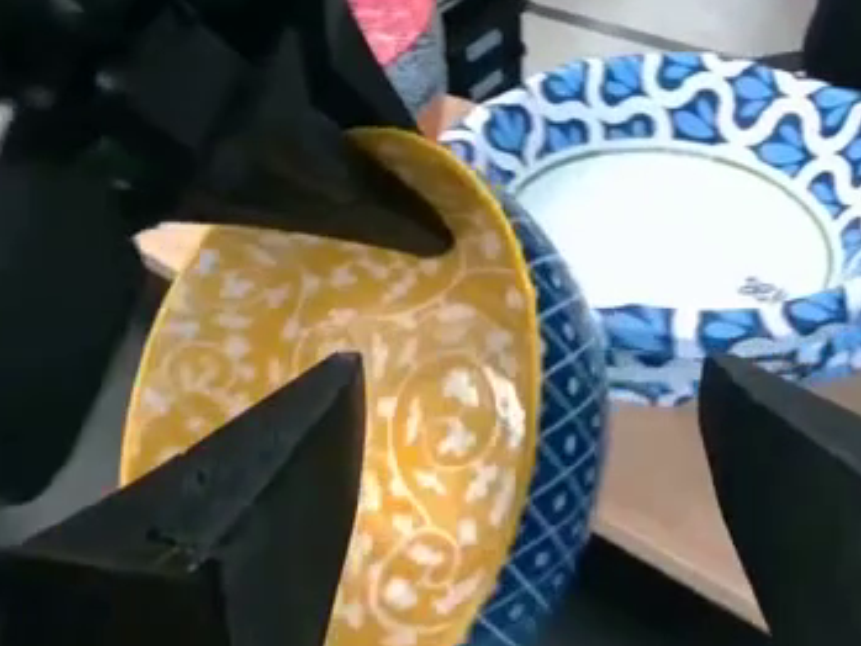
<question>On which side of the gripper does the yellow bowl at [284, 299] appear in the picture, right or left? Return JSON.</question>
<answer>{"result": "left"}</answer>
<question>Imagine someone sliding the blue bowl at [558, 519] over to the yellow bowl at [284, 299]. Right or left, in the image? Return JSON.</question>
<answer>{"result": "left"}</answer>
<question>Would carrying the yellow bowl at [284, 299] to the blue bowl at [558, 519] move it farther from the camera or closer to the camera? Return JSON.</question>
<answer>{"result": "closer"}</answer>
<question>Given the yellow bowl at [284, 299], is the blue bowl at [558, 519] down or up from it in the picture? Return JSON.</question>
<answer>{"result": "down"}</answer>
